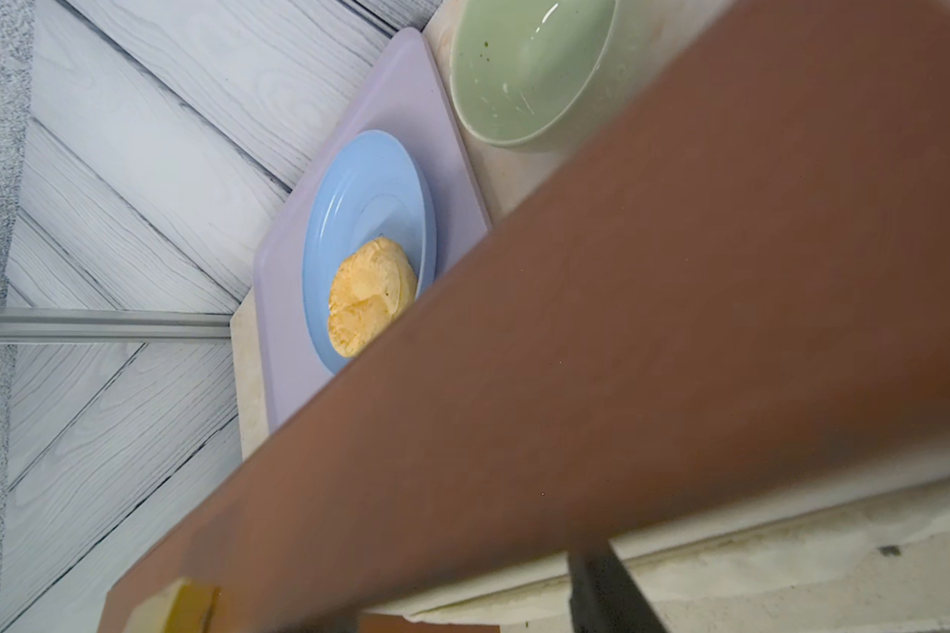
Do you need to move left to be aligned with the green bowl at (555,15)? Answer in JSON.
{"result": false}
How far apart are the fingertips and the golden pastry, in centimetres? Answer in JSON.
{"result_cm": 28.4}
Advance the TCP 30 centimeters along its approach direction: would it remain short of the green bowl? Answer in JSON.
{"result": false}
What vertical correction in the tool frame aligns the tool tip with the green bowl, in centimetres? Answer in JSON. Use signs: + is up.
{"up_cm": 7.0}
